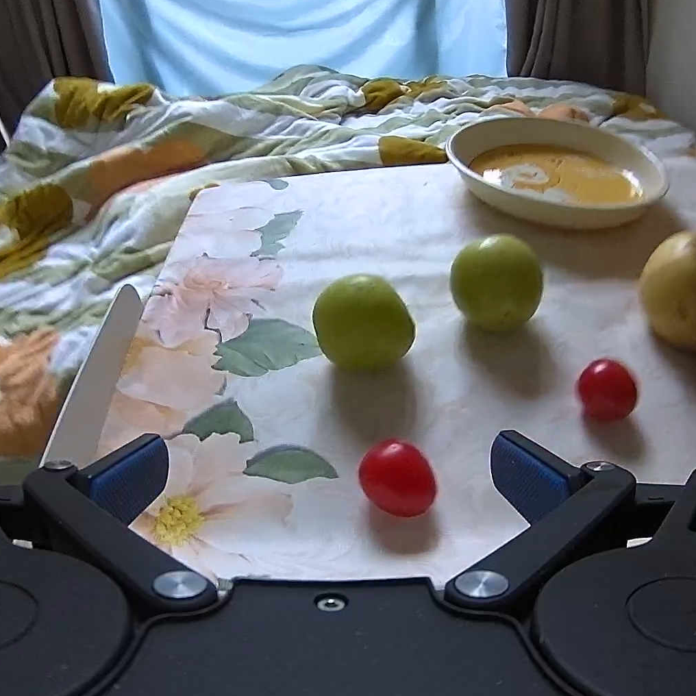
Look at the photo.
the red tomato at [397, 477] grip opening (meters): 0.028
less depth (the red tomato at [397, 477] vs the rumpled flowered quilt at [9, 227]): red tomato
